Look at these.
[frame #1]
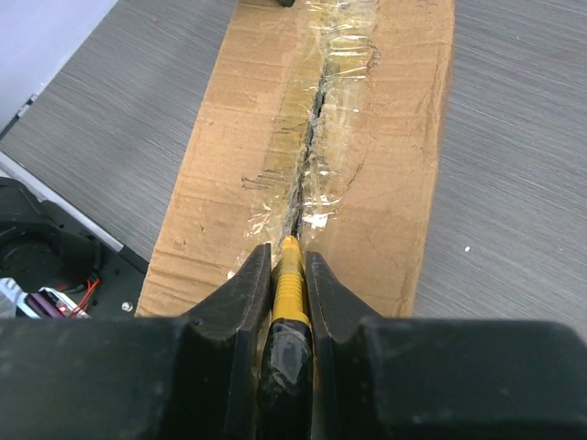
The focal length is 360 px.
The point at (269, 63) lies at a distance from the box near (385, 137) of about 8.9 cm.
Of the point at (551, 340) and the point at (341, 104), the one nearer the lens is the point at (551, 340).
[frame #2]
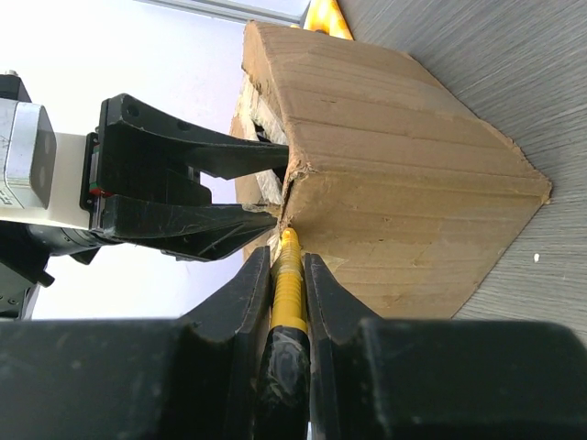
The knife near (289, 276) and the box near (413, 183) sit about 10.1 cm from each other.
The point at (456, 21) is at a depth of 32.0 cm.
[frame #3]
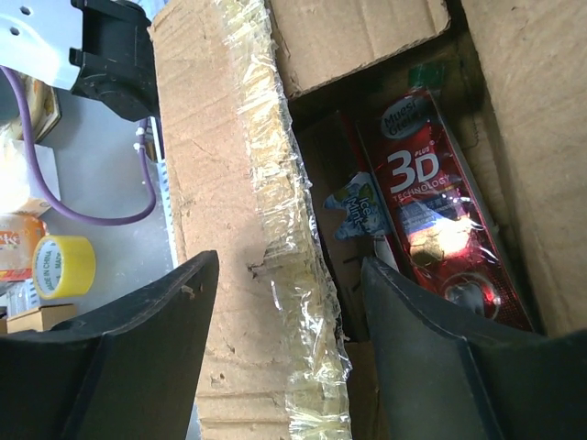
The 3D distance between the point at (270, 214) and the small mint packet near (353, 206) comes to 12.5 cm.
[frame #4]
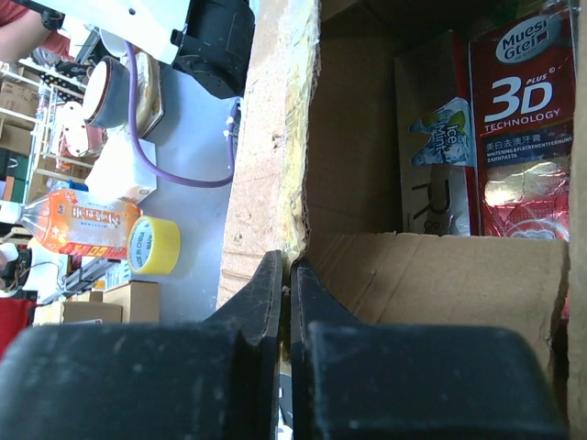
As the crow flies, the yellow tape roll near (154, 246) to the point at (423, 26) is 44.5 cm.
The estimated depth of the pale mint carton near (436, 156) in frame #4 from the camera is 23.5 cm.
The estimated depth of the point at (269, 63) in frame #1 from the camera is 22.6 cm.
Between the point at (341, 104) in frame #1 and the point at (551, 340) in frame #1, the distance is 19.3 cm.
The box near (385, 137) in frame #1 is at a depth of 20.2 cm.
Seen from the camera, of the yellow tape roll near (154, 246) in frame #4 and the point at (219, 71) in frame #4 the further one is the yellow tape roll near (154, 246) in frame #4.
